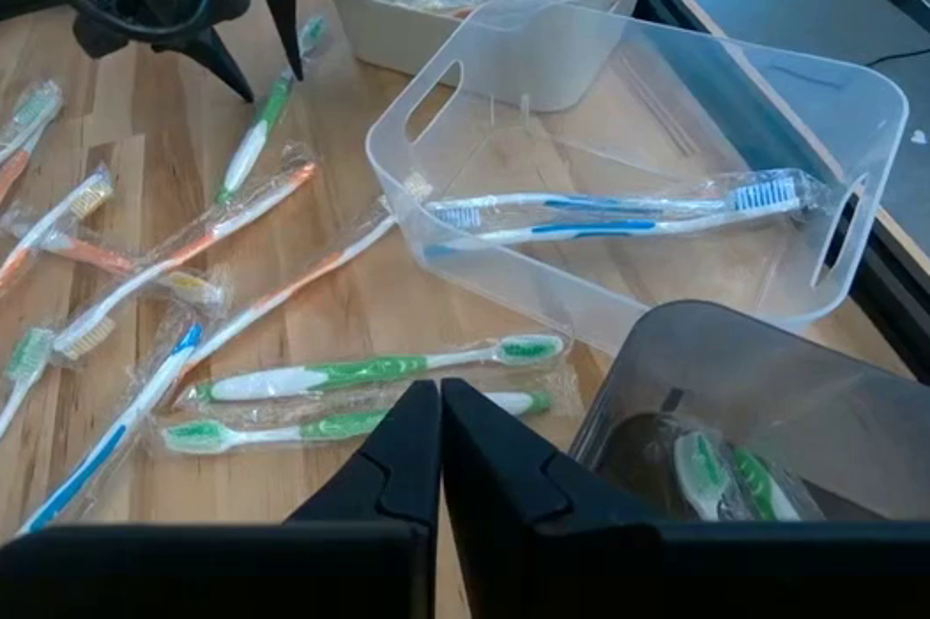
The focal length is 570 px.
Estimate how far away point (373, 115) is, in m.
0.389
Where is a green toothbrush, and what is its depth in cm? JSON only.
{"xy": [39, 105], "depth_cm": 43.3}
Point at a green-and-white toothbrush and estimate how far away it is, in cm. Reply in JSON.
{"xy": [527, 347], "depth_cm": 27.7}
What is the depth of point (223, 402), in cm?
28.9
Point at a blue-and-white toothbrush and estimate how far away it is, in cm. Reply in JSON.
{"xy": [165, 377], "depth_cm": 29.2}
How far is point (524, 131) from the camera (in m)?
0.361
